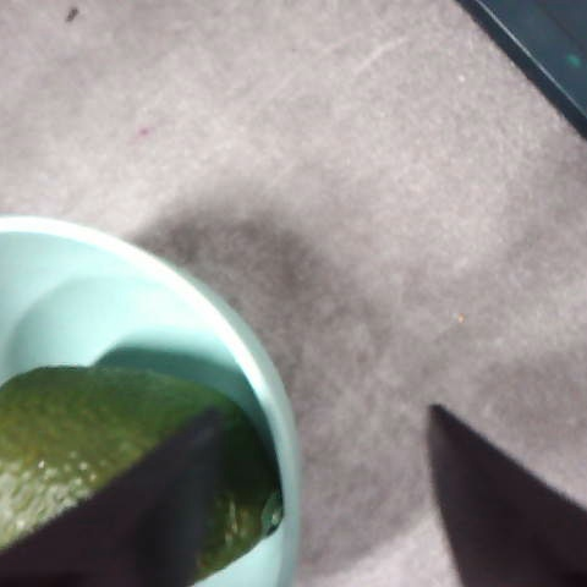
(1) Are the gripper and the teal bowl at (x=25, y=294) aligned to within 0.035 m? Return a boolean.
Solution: false
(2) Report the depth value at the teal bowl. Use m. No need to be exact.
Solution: 0.15
